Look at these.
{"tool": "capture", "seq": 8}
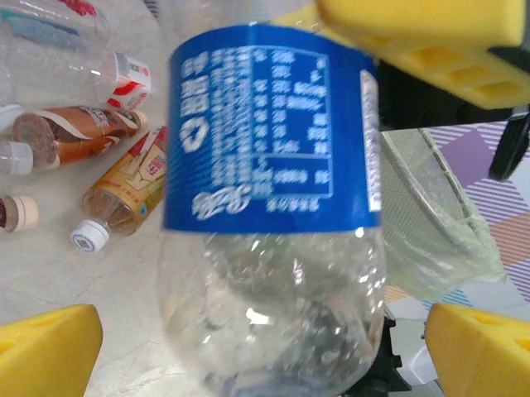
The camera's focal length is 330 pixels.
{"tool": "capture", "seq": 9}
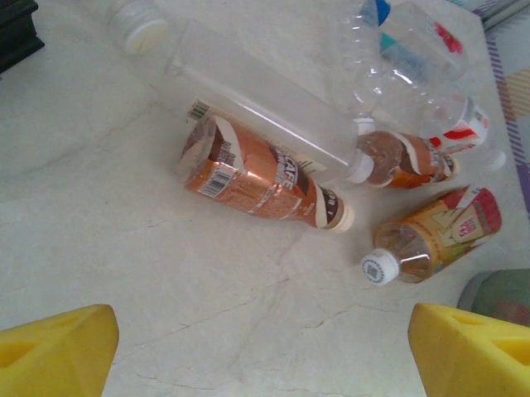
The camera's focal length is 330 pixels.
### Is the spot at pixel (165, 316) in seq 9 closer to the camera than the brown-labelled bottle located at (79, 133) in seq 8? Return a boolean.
true

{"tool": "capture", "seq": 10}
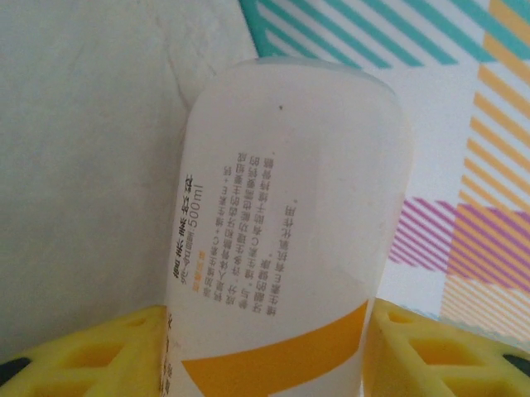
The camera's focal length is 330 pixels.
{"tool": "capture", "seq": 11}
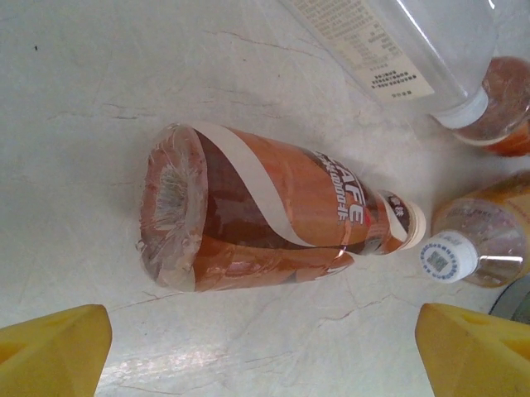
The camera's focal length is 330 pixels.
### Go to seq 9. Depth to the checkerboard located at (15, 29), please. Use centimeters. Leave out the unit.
20.4

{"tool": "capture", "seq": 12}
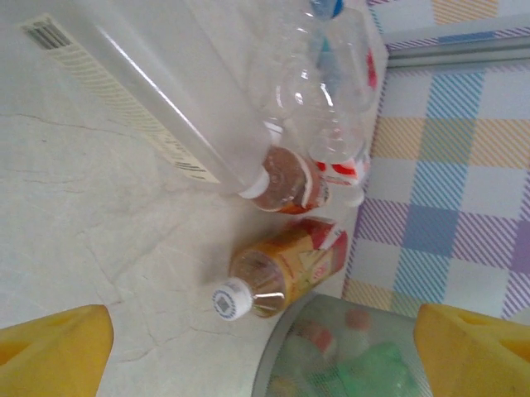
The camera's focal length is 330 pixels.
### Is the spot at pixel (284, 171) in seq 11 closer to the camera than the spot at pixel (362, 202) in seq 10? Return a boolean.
false

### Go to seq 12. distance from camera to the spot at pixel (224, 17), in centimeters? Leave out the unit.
25.6

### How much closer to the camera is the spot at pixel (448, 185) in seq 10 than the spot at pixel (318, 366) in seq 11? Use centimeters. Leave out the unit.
2.7

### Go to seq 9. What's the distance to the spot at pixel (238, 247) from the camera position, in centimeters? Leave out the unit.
27.7

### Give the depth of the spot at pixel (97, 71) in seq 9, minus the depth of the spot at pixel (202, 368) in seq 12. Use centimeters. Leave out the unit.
-5.1

